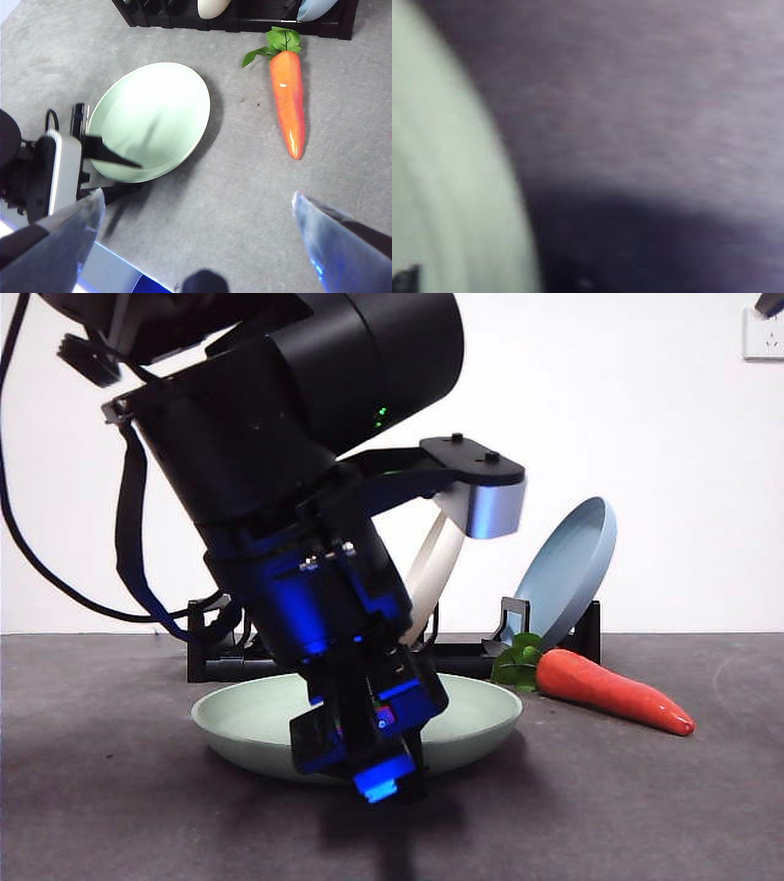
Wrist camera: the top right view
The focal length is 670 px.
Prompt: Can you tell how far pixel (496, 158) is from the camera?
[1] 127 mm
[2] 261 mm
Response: [1] 127 mm

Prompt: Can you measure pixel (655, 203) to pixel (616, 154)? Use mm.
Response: 12 mm

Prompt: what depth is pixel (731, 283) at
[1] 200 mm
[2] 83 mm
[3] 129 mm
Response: [3] 129 mm

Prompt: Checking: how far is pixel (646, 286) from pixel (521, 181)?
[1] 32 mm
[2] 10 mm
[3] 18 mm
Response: [1] 32 mm

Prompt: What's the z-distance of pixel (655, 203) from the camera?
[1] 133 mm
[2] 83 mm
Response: [1] 133 mm

